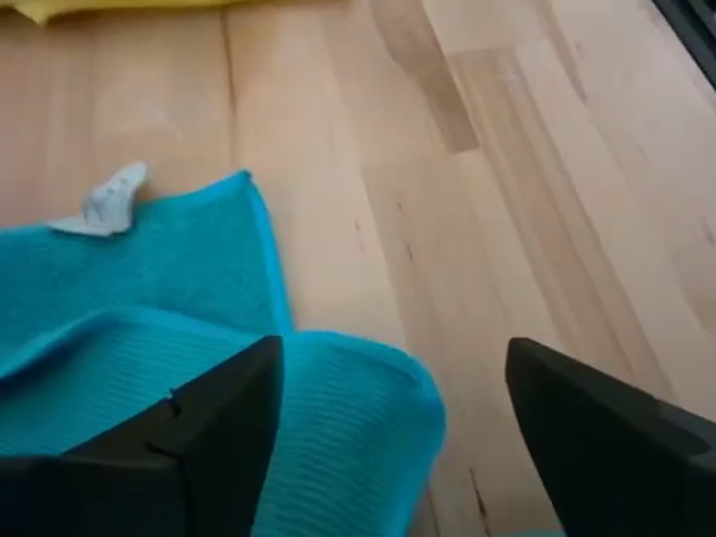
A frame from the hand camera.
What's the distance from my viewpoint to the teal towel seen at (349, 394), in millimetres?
Approx. 131 millimetres

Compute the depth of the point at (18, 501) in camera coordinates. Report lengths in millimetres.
Approx. 35 millimetres

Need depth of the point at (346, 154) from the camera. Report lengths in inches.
Approx. 6.6 inches

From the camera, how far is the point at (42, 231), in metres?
Approx. 0.152 metres

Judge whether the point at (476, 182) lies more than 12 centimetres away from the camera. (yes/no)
Yes

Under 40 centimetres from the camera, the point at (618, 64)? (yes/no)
Yes

